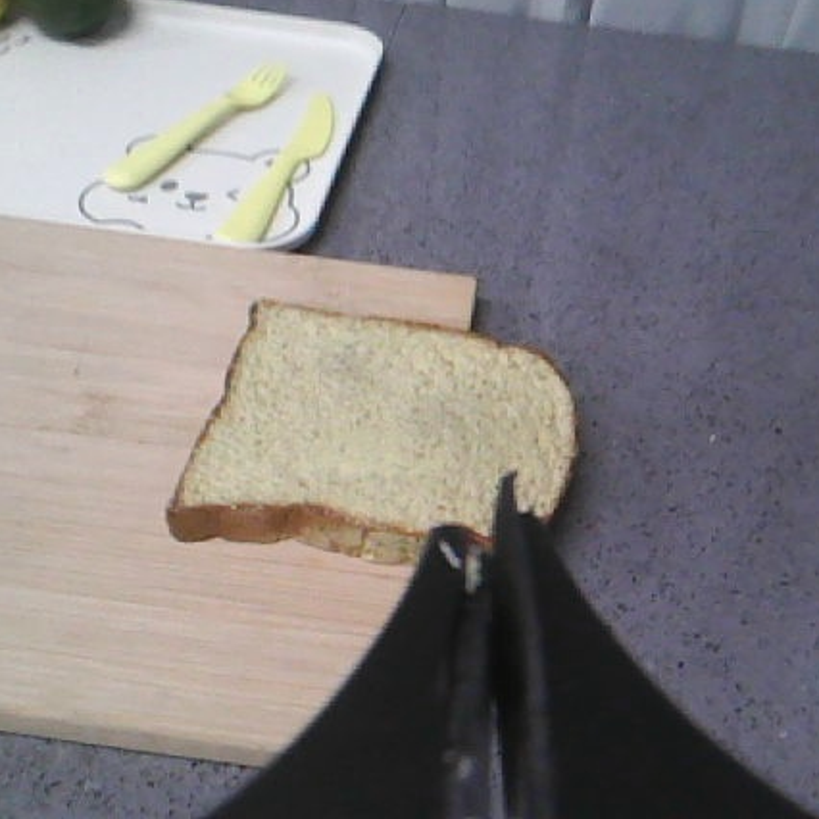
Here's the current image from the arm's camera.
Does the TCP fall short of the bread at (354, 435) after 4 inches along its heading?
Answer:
Yes
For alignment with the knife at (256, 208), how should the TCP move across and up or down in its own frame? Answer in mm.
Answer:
left by 120 and down by 42
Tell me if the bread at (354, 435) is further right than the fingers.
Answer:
No
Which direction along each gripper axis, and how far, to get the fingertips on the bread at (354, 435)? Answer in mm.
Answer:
left by 49, down by 92 and forward by 227
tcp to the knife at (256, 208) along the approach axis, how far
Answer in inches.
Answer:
16
